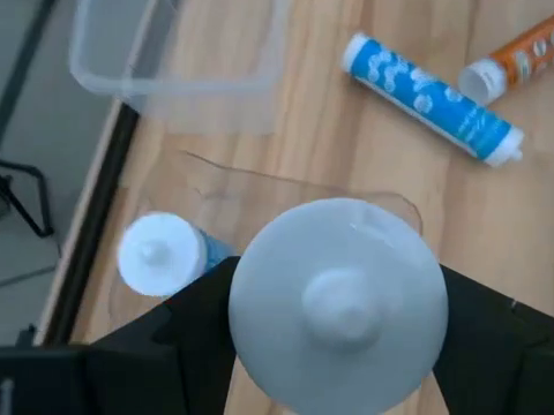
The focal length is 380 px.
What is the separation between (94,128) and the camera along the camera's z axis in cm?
146.4

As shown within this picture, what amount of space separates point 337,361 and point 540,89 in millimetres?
507

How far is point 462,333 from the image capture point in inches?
2.96

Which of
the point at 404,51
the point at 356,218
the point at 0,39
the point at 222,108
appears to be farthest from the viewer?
the point at 0,39

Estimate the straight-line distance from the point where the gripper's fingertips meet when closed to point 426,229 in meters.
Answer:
0.34

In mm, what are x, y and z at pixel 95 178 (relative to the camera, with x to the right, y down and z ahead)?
(-216, -35, 456)

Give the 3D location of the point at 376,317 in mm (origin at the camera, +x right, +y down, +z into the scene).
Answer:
(20, 22, 74)

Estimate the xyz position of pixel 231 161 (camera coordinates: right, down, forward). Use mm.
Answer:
(-55, -55, 458)

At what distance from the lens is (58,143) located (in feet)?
4.82

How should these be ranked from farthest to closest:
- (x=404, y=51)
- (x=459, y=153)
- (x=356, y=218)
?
1. (x=404, y=51)
2. (x=459, y=153)
3. (x=356, y=218)

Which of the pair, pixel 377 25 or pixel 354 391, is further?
pixel 377 25

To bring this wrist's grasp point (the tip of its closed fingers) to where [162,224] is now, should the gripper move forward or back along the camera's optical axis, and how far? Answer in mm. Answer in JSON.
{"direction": "forward", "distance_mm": 108}

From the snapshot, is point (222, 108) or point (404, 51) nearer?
point (222, 108)

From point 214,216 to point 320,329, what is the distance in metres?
0.38

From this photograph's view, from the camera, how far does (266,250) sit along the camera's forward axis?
82 mm

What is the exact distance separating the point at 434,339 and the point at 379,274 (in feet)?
0.06

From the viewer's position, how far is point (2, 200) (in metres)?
1.23

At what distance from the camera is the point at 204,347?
0.07 metres

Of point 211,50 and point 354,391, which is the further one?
point 211,50

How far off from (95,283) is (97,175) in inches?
4.99

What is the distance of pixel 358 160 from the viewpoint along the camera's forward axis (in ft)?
1.45

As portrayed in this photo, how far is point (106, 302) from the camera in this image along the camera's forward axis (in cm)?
43.5

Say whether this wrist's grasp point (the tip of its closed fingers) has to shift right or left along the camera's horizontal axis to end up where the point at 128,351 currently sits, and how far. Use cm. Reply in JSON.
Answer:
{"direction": "left", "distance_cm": 3.7}

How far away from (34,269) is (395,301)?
157.4cm

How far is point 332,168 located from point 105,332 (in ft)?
1.05

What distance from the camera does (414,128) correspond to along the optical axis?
17.43 inches

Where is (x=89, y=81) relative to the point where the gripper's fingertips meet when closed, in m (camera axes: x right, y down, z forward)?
(-0.176, -0.128, 0.219)
